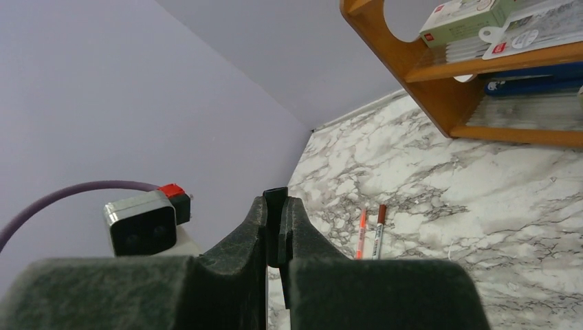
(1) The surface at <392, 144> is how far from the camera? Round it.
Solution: 65 cm
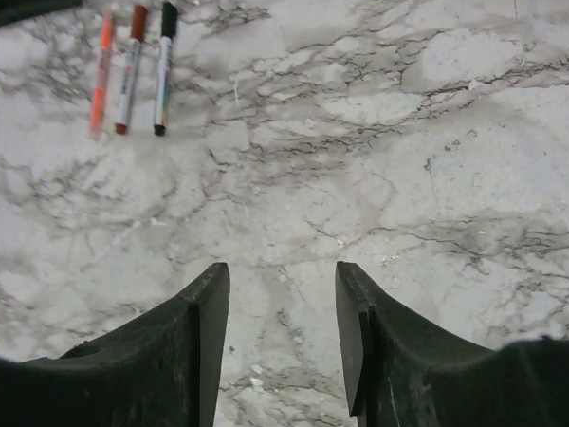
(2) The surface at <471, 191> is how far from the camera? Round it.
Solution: 27 cm
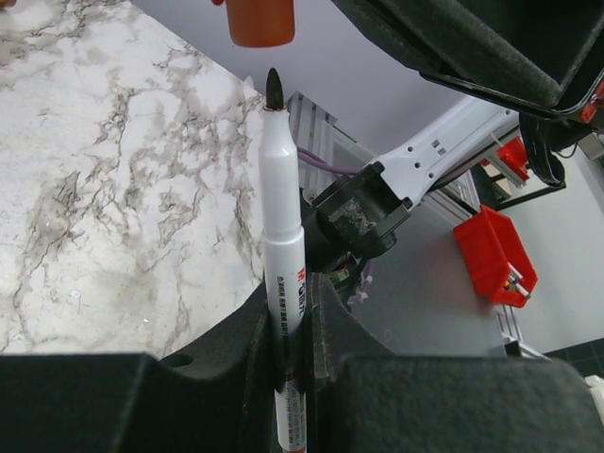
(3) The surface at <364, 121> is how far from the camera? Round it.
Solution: 72 cm
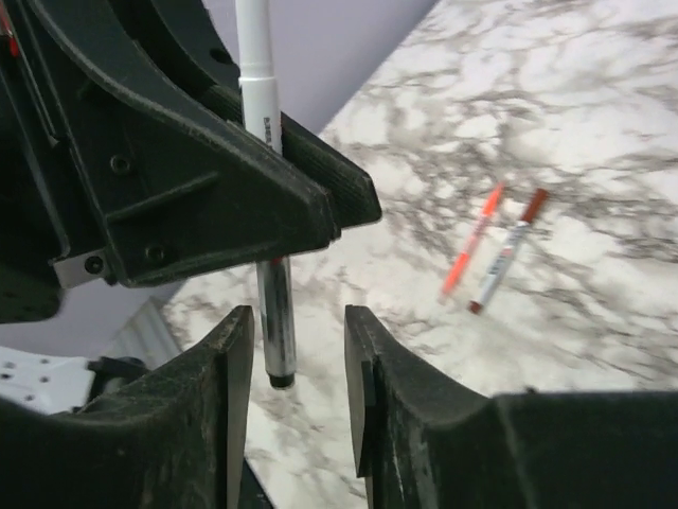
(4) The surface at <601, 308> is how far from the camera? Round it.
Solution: 37 cm
